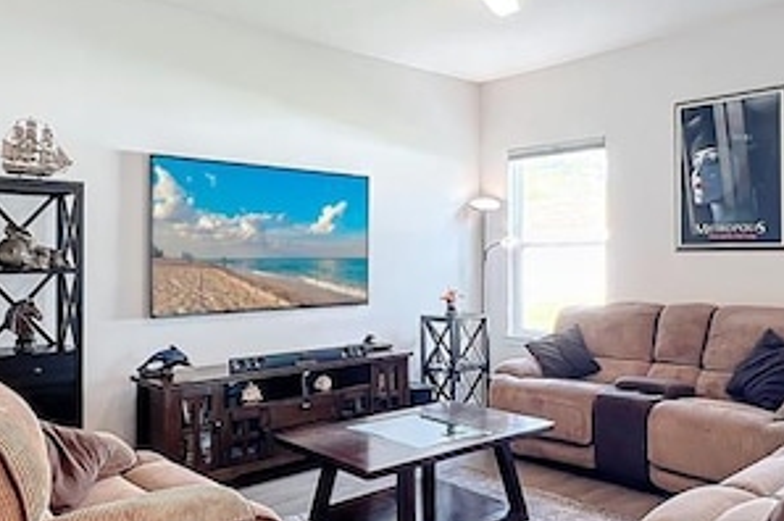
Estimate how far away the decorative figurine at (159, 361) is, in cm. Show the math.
Edge pixels: (136, 375), (186, 353)
Actual size ≈ 31.2 cm
Size in pixels = √((186 − 136)² + (375 − 353)²) = 55 px
Focal length ≈ 740 px
Depth = focal length × actual size ÷ size in pixels = 740 × 31.2 ÷ 55 = 419.8 cm
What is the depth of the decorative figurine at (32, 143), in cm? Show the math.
Edge pixels: (0, 159), (71, 159)
Actual size ≈ 35.0 cm
Size in pixels = 71 − 0 = 71 px
Depth = focal length × actual size ÷ size in pixels = 740 × 35.0 ÷ 71 = 364.8 cm
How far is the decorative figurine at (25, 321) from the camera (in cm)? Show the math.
Edge pixels: (23, 299), (23, 351)
Actual size ≈ 25.1 cm
Size in pixels = 351 − 299 = 52 px
Depth = focal length × actual size ÷ size in pixels = 740 × 25.1 ÷ 52 = 357.2 cm
